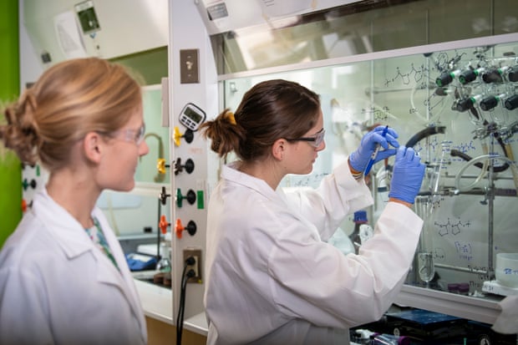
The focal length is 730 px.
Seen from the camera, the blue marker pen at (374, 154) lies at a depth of 6.1ft.
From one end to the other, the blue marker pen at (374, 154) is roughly 0.5ft.
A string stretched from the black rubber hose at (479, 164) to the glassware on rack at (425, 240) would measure 0.9ft.
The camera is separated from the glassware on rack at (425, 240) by 6.8ft.
